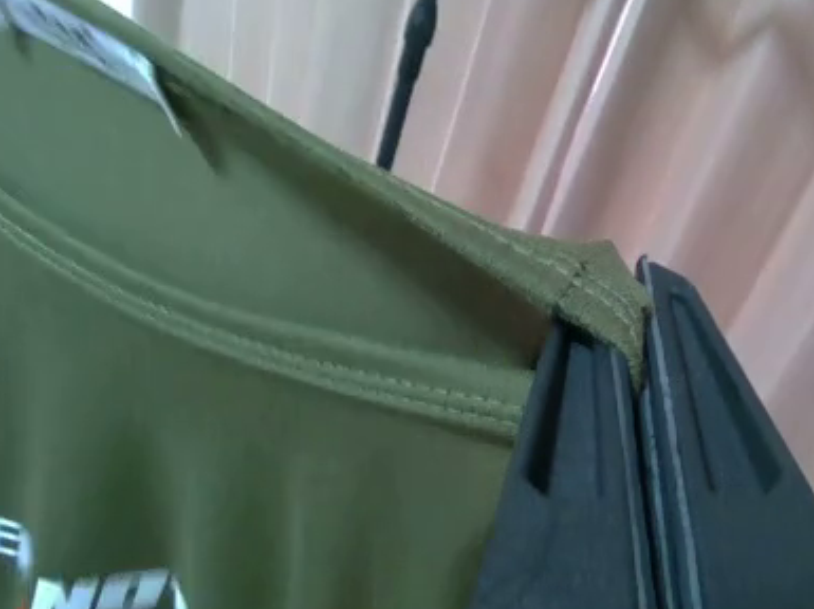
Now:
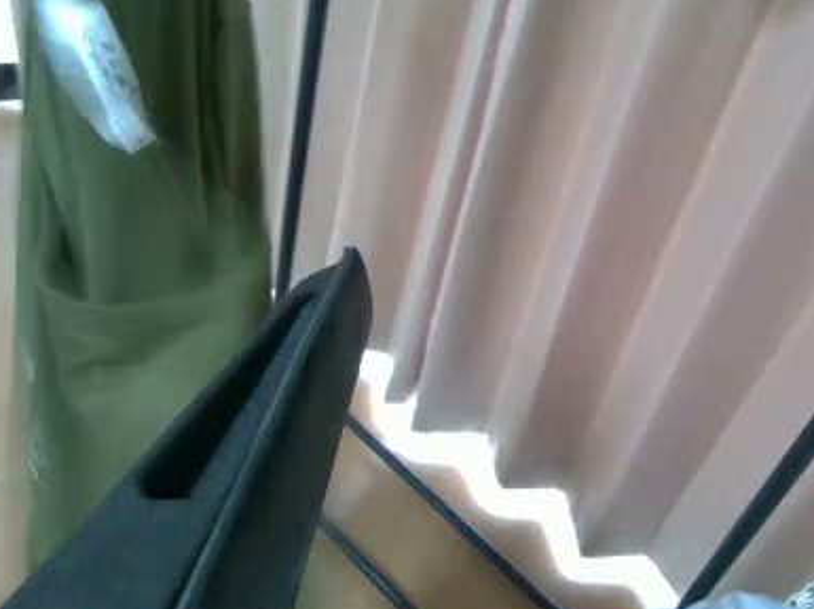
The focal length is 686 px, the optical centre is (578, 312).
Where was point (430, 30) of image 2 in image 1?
[500, 134]
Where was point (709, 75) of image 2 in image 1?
[767, 202]
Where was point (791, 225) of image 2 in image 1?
out of view
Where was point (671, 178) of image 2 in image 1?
[722, 297]
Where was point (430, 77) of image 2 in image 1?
[495, 176]
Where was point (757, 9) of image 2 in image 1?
out of view
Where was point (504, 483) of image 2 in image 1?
hidden
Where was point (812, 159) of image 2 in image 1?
out of view
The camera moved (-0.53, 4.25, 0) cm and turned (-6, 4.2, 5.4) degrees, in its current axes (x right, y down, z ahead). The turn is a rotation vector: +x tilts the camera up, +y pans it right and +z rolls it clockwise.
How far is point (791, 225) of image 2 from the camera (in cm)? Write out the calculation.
Match in image 1: out of view, so can't triangulate
Estimated depth ≈ 76.7 cm
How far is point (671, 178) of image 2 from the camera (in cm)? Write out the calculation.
Match in image 1: (722, 297)
Lens distortion: small
With the camera's turn undone = (722, 297) rotated by (6, -4.2, -5.4) degrees = (666, 214)
Parallax in y = 214 - 178 = 36 px
Pixels from centre = 214 - 312 = -98 px
Depth = (focal length × move down - pixels from centre × move ahead) / parallax = (686 × 4.25 - (-98) × 0) / 36 = (2915.5 - 0) / 36 = 2915.5 / 36 = 81.0 cm
